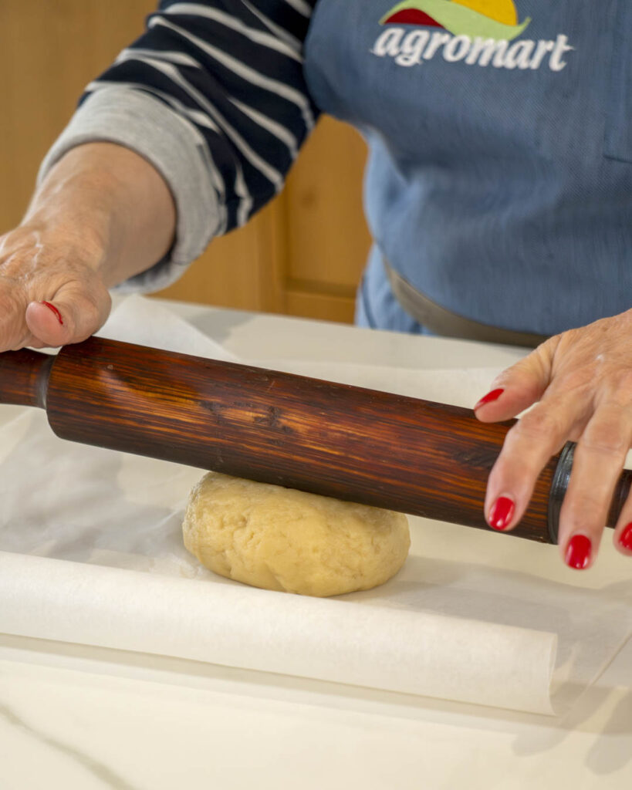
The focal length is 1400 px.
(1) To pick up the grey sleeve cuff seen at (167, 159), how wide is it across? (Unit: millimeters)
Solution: 114 millimeters
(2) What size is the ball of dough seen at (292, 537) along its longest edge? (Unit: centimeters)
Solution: 11.7 centimeters
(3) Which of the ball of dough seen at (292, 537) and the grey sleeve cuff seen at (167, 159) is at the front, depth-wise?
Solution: The ball of dough
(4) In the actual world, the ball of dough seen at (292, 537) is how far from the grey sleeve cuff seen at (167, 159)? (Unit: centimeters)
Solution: 31.8 centimeters
